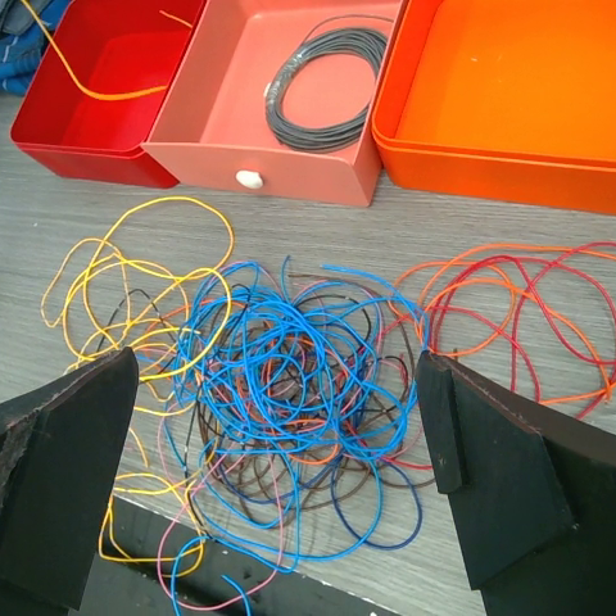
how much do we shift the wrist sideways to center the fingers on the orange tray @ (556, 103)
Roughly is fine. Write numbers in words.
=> right by one hundred ninety-three millimetres
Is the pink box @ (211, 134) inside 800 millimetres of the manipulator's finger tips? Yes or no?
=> yes
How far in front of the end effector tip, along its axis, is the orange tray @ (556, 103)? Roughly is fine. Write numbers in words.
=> two hundred fifty-six millimetres
